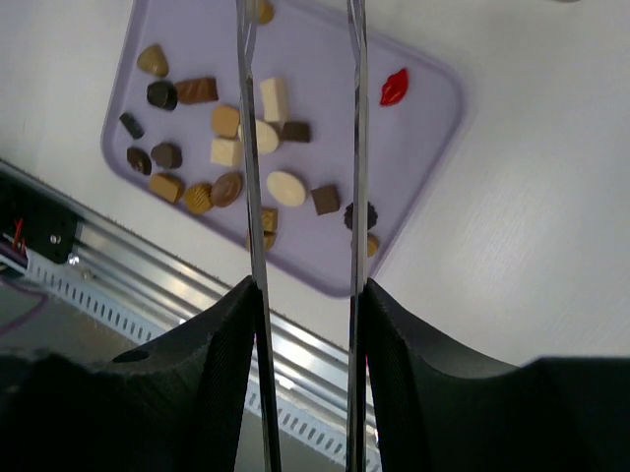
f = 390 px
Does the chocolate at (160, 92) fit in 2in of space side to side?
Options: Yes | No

Yes

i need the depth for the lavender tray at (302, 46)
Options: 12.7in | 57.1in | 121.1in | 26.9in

12.7in

